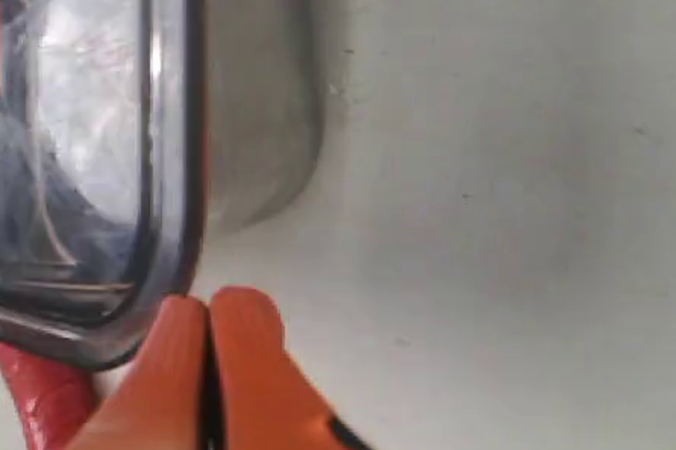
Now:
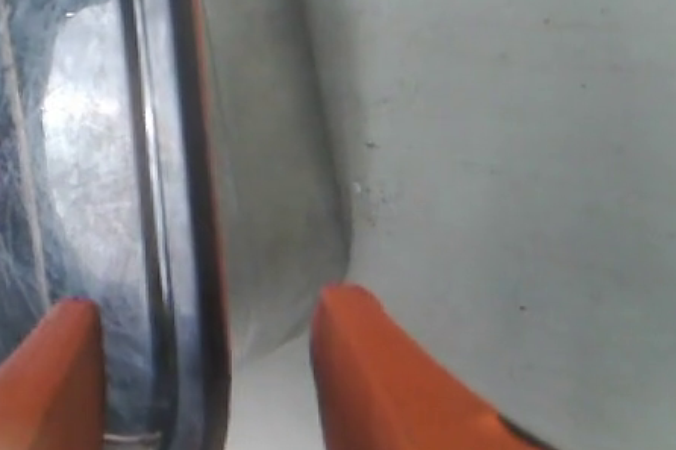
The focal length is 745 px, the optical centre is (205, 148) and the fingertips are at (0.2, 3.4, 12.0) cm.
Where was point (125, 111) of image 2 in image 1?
out of view
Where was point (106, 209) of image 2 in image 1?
[110, 73]
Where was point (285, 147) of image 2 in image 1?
[271, 44]
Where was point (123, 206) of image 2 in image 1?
[126, 70]
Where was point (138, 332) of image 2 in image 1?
[132, 180]
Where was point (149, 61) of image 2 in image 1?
out of view
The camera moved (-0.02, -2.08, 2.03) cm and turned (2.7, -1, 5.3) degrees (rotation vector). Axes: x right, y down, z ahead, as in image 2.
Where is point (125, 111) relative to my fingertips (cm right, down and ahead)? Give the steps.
Same point in image 1: out of view, so can't triangulate
Depth ≈ 13.8 cm
Right of the camera = (x - centre x) · depth / focal length = (125 - 205) · 13.8 / 745 = -1.5 cm
Down from the camera = (y - centre y) · depth / focal length = (111 - 148) · 13.8 / 745 = -0.7 cm
Offset = (right, down, depth) - fingertips = (-1.5, -0.7, 13.8) - (0.2, 3.4, 12.0) = (-1.7, -4.1, 1.8) cm
If I closed now, would that point be between the fingertips? no
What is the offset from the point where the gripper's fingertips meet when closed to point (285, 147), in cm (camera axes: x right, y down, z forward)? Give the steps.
Same point in image 1: (271, 44)
Lens distortion: small
Corrected for the turn = (271, 44) rotated by (-2.7, 1, -5.3) degrees = (275, 73)
Parallax in y = 73 - 147 = -74 px
Pixels from centre = 73 - 148 = -75 px
Depth = (focal length · move down - pixels from centre · move ahead) / parallax = (745 · (-2.08) - (-75) · 2.03) / (-74) = (-1549.6 - (-152.25)) / (-74) = -1397.35 / (-74) = 18.9 cm
Right of the camera = (x - centre x) · depth / focal length = (285 - 205) · 18.9 / 745 = 2.0 cm
Down from the camera = (y - centre y) · depth / focal length = (147 - 148) · 18.9 / 745 = 0.0 cm
Offset = (right, down, depth) - fingertips = (2.0, 0.0, 18.9) - (0.2, 3.4, 12.0) = (1.8, -3.4, 6.9) cm
If I closed now, would that point be between the fingertips? no
